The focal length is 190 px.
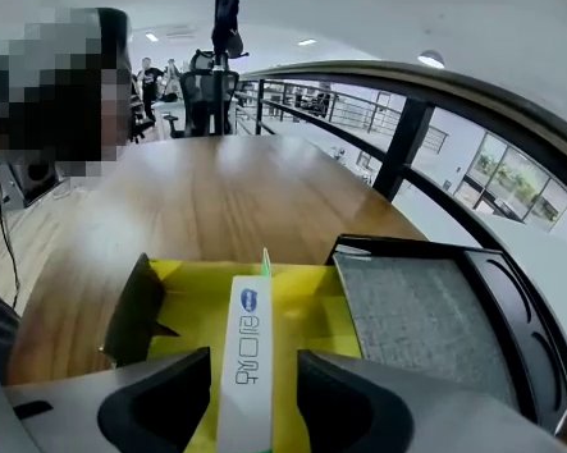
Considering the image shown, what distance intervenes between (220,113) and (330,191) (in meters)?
0.873

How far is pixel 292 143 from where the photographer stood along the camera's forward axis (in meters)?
0.622

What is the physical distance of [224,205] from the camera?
293 millimetres

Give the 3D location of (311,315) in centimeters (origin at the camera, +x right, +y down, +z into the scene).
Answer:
(2.7, 7.8, 16.3)

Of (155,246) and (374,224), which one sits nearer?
(155,246)

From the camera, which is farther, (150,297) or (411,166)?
(411,166)

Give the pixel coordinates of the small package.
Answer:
[251, 307]

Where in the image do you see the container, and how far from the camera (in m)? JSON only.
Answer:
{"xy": [333, 297], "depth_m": 0.180}

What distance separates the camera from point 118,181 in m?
0.325

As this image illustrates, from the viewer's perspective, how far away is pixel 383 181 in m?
0.524

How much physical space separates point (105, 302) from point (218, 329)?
12.5 cm

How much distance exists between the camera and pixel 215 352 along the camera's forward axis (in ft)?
0.410

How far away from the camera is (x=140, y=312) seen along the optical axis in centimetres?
11.0

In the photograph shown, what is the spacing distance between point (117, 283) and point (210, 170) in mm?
293

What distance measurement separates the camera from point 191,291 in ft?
0.513

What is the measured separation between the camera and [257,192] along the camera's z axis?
33.6cm

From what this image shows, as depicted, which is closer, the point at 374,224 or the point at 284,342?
the point at 284,342

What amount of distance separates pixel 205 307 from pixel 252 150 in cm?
46.3

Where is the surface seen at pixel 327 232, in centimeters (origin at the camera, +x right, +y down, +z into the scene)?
(6.1, 0.8, 27.6)
